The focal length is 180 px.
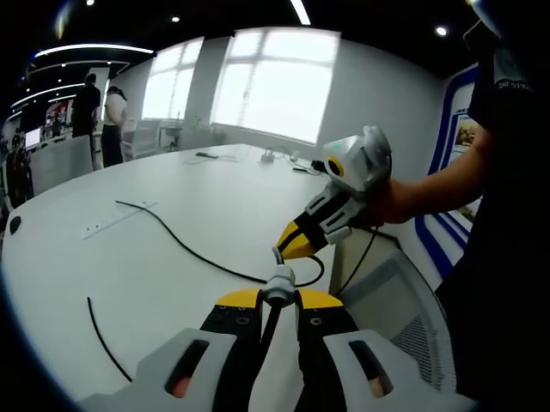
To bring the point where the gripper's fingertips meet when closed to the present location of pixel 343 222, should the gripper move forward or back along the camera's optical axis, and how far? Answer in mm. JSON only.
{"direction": "forward", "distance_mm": 95}

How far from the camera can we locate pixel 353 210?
21.1cm

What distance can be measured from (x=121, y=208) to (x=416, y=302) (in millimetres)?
769

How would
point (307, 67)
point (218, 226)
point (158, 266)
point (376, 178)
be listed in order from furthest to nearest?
point (307, 67) > point (218, 226) > point (158, 266) > point (376, 178)

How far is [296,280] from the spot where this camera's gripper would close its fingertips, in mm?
280

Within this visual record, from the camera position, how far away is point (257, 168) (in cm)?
116.5

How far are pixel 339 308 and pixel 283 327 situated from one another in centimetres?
23.8

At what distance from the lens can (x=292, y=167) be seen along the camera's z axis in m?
1.423

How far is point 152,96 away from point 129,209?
441.7 cm

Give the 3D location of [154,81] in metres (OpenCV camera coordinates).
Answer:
(-2.966, -3.030, 2.771)

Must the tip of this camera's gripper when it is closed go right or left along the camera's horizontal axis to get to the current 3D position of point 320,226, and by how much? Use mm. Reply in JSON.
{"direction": "right", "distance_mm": 50}

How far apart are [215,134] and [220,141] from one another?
166mm

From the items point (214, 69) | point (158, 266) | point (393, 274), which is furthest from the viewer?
point (214, 69)

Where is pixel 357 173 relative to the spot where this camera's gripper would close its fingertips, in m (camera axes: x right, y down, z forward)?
(0.084, -0.097, 0.071)

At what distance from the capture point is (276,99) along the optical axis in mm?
2181

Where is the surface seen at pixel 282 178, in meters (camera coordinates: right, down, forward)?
(0.023, -0.175, 1.068)

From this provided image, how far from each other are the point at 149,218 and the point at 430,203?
0.649 metres

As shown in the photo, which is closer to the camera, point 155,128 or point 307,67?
point 307,67

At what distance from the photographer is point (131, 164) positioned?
79.1 cm

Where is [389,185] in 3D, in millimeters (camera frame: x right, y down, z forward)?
(151, -31, 212)

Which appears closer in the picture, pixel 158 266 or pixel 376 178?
pixel 376 178

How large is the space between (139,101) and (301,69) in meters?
4.104

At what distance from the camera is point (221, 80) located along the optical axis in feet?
7.625

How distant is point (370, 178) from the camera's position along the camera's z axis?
7.42 inches

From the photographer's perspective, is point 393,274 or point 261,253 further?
point 261,253

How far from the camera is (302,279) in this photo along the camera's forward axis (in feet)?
1.248

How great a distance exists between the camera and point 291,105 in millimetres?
2140
